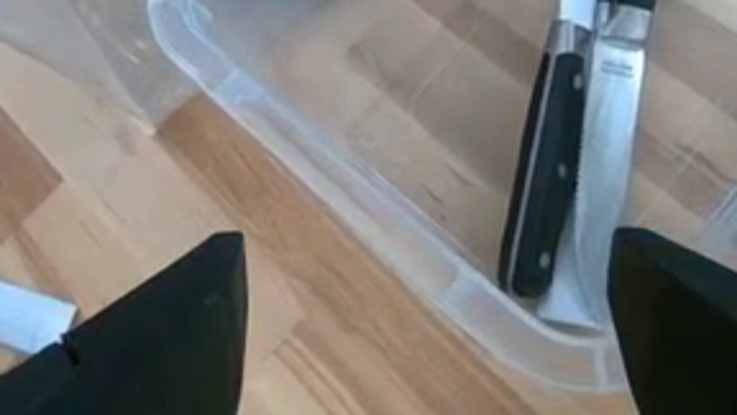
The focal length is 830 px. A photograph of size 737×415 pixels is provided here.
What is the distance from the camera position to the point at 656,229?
0.347m

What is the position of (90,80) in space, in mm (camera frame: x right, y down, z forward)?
(-124, -57, 364)

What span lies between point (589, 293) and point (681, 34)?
0.125m

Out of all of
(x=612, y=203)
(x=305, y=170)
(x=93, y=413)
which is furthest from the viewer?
(x=612, y=203)

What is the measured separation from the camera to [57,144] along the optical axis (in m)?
0.415

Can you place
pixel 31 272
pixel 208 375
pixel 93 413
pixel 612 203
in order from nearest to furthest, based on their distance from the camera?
pixel 93 413
pixel 208 375
pixel 612 203
pixel 31 272

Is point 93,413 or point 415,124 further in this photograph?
point 415,124

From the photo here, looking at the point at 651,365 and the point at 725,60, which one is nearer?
the point at 651,365

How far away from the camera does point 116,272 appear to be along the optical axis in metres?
0.391

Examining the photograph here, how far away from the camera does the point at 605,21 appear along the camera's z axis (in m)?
0.342

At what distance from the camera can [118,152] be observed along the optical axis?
0.407m

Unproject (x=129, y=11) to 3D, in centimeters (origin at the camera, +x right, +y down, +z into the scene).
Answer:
(-9.4, -7.7, 31.7)

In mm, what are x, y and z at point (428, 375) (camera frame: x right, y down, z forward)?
(25, 68, 351)

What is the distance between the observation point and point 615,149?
0.345 metres

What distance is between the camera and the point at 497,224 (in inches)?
14.17

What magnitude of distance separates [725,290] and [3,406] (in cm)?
6.8

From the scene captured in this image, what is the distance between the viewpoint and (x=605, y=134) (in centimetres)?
34.3

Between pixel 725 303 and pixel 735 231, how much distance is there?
0.420ft

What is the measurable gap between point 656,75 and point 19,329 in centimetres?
31.4

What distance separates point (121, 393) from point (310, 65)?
0.342 meters

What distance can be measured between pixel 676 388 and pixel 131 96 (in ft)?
1.171

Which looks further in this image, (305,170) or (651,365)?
(305,170)

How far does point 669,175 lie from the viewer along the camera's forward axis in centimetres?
35.1
